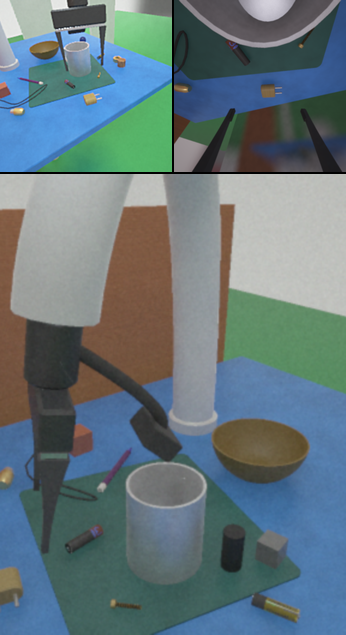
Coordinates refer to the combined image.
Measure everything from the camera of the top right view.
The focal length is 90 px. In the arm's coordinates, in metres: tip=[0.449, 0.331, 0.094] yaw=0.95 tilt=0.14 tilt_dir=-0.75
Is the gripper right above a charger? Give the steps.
Charger: at (269, 90)
Where the gripper would land: (269, 73)
Gap right in the picture ~ 0.002 m
Gap up in the picture ~ -0.034 m
Picture right, in the arm's axes = (cos(yaw), sin(yaw)) = (cos(0.95), sin(0.95)) = (0.582, 0.813)
Picture up, in the arm's axes = (-sin(yaw), cos(yaw)) = (-0.813, 0.582)
Move = gap right * picture right + gap up * picture up = 0.002 * (0.582, 0.813) + (-0.034) * (-0.813, 0.582) = (0.029, -0.018) m
Goal = tip + move = (0.449, 0.331) + (0.029, -0.018) = (0.478, 0.313) m
Length of the move = sqrt(0.029**2 + (-0.018)**2) = 0.034 m
Lined up (within 0.02 m)? 0.034 >= 0.02, so no
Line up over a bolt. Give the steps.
Bolt: at (306, 37)
Where the gripper would land: (269, 73)
Gap right in the picture ~ 0.060 m
Gap up in the picture ~ 0.077 m
Picture right, in the arm's axes = (cos(yaw), sin(yaw)) = (cos(0.95), sin(0.95)) = (0.582, 0.813)
Picture up, in the arm's axes = (-sin(yaw), cos(yaw)) = (-0.813, 0.582)
Move = gap right * picture right + gap up * picture up = 0.060 * (0.582, 0.813) + 0.077 * (-0.813, 0.582) = (-0.028, 0.094) m
Goal = tip + move = (0.449, 0.331) + (-0.028, 0.094) = (0.421, 0.425) m
Length of the move = sqrt((-0.028)**2 + 0.094**2) = 0.098 m
Lined up already (within 0.02 m)? 0.098 >= 0.02, so no
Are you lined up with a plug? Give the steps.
Plug: at (180, 87)
Where the gripper would land: (269, 73)
Gap right in the picture ~ -0.210 m
Gap up in the picture ~ -0.032 m
Picture right, in the arm's axes = (cos(yaw), sin(yaw)) = (cos(0.95), sin(0.95)) = (0.582, 0.813)
Picture up, in the arm's axes = (-sin(yaw), cos(yaw)) = (-0.813, 0.582)
Move = gap right * picture right + gap up * picture up = -0.210 * (0.582, 0.813) + (-0.032) * (-0.813, 0.582) = (-0.096, -0.189) m
Goal = tip + move = (0.449, 0.331) + (-0.096, -0.189) = (0.353, 0.142) m
Length of the move = sqrt((-0.096)**2 + (-0.189)**2) = 0.212 m
Lined up (within 0.02 m)? 0.212 >= 0.02, so no
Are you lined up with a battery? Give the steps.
Battery: at (238, 52)
Where the gripper would land: (269, 73)
Gap right in the picture ~ -0.054 m
Gap up in the picture ~ 0.055 m
Picture right, in the arm's axes = (cos(yaw), sin(yaw)) = (cos(0.95), sin(0.95)) = (0.582, 0.813)
Picture up, in the arm's axes = (-sin(yaw), cos(yaw)) = (-0.813, 0.582)
Move = gap right * picture right + gap up * picture up = -0.054 * (0.582, 0.813) + 0.055 * (-0.813, 0.582) = (-0.076, -0.012) m
Goal = tip + move = (0.449, 0.331) + (-0.076, -0.012) = (0.373, 0.319) m
Length of the move = sqrt((-0.076)**2 + (-0.012)**2) = 0.077 m
Lined up (within 0.02 m)? 0.077 >= 0.02, so no
